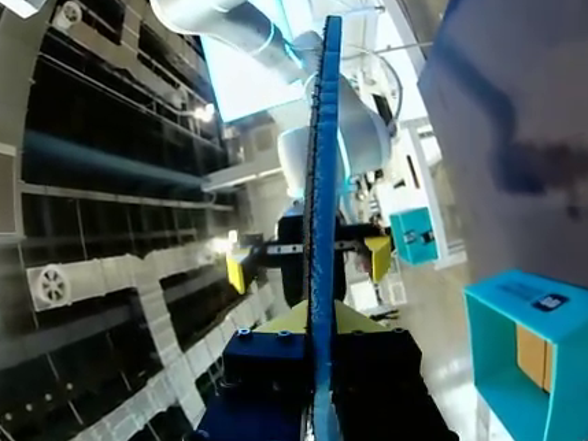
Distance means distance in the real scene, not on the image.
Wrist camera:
Please give distance of pixel (125, 307) from pixel (265, 163). -> 4.60 metres.
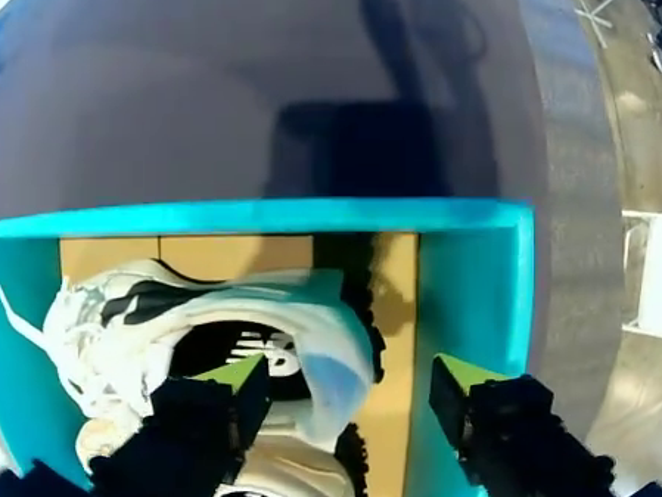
Please give distance of pixel (274, 59) from the shoe near (311, 328). -> 0.22 metres.
